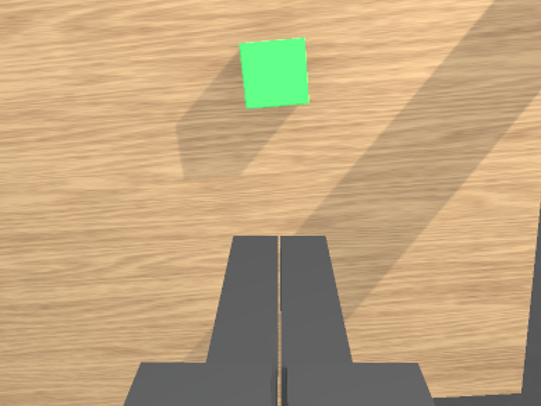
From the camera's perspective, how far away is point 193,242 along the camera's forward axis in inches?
19.37

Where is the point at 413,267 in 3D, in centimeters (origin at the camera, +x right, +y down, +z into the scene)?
(17.0, 7.3, 49.4)

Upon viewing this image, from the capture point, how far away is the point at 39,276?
0.518m

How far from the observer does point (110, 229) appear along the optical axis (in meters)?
0.489

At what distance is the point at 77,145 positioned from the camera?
0.451 metres

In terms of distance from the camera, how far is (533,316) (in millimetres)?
1271

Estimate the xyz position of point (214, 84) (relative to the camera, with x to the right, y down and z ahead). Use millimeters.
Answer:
(-59, -126, 420)

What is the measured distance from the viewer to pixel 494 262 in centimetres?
48.8

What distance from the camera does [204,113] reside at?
43.2 centimetres

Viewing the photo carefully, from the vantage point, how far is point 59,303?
0.532 meters

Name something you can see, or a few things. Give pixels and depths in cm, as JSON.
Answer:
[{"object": "cube", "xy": [275, 73], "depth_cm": 35.7}]
